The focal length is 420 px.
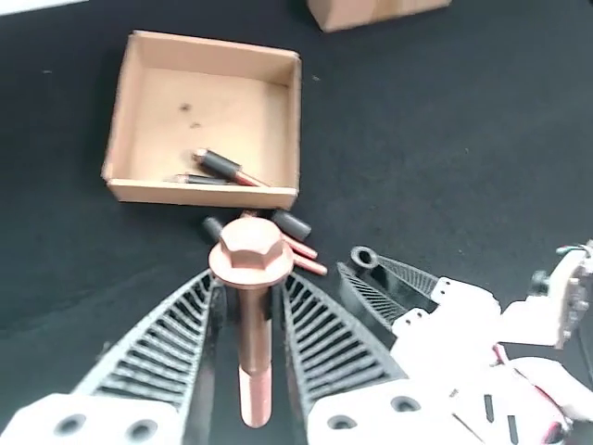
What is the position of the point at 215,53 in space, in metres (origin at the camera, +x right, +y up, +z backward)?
(-0.072, 0.161, -0.418)

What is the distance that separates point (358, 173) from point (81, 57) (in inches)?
11.99

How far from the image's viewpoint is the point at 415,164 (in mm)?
449

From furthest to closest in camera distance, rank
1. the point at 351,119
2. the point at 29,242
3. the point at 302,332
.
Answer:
the point at 351,119 → the point at 29,242 → the point at 302,332

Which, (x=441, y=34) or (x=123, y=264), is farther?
(x=441, y=34)

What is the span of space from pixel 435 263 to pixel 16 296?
1.190 ft

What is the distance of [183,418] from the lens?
7.5cm

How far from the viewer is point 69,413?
7.1 cm

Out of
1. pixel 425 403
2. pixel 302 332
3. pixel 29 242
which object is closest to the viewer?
pixel 425 403

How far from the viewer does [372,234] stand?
1.338 feet

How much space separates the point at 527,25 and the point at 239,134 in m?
0.440

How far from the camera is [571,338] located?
0.398 m

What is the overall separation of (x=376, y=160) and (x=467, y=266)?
13.8cm

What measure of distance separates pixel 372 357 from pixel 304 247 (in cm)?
29.1

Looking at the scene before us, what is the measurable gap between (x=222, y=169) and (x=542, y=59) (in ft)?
1.479

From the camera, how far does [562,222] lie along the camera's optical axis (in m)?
0.452

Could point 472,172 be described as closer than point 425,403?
No

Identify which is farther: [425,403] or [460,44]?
[460,44]

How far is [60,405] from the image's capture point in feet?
0.239

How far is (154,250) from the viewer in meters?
0.361

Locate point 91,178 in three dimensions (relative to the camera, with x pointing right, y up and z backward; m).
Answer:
(-0.176, 0.034, -0.378)

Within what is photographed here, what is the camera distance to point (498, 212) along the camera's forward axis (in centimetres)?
44.4

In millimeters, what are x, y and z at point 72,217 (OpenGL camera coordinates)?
(-184, -1, -361)
